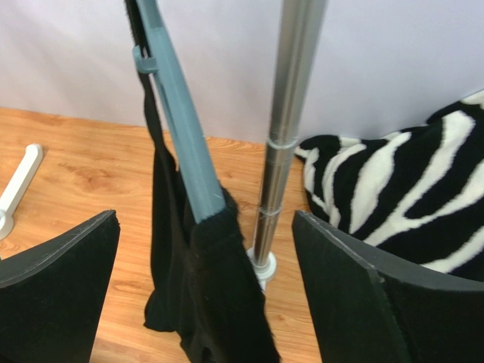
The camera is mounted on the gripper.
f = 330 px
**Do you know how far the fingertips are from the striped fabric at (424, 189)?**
Right now, the striped fabric is 0.381 m from the gripper tips.

